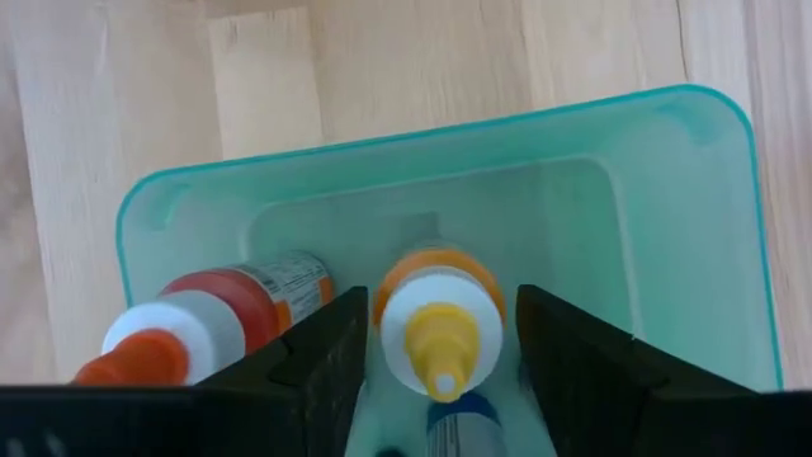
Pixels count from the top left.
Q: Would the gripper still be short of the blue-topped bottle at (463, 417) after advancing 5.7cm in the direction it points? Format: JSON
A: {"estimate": false}
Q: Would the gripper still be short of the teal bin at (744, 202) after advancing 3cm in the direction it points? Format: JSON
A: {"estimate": true}
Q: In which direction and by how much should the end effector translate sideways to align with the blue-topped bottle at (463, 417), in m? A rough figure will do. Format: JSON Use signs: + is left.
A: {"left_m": -0.01}
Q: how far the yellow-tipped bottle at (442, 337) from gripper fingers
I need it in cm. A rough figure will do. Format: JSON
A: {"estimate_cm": 3}
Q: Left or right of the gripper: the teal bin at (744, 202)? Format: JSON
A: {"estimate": "right"}
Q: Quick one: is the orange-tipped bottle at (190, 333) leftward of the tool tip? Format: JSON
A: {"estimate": true}
